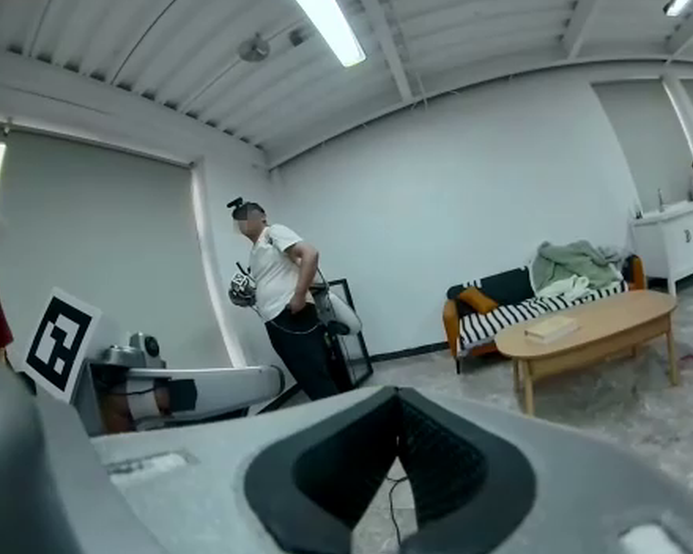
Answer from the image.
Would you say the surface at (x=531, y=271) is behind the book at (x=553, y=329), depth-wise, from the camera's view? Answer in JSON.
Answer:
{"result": true}
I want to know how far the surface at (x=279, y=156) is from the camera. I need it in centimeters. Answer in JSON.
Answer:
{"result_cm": 300}
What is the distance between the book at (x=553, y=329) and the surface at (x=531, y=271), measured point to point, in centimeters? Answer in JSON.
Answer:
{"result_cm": 130}
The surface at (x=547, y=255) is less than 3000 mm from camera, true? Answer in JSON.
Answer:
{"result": true}
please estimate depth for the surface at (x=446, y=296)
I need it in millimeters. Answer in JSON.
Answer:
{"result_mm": 2297}
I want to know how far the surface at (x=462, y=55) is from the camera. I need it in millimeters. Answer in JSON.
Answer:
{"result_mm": 1758}
